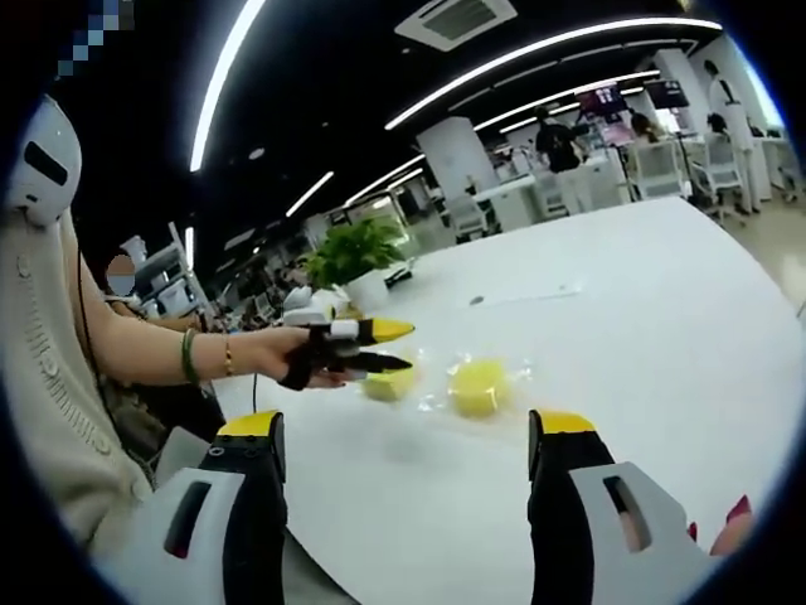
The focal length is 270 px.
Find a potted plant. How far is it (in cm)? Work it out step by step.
Position in the image: (354, 251)
Edges: (343, 287), (377, 220)
Apparent span = sqrt((377 - 343)**2 + (287 - 220)**2) = 75 px
True span ~ 26.4 cm
Distance from the camera = focal length * true span / apparent span = 270 * 26.4 / 75 = 95.0 cm
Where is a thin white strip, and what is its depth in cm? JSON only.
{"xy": [295, 208], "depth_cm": 535.2}
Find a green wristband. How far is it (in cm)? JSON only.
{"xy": [189, 368], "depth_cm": 25.0}
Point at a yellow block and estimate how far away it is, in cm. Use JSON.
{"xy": [480, 390], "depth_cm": 30.8}
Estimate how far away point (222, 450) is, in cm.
7.0
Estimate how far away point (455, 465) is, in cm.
26.2
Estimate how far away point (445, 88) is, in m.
3.212
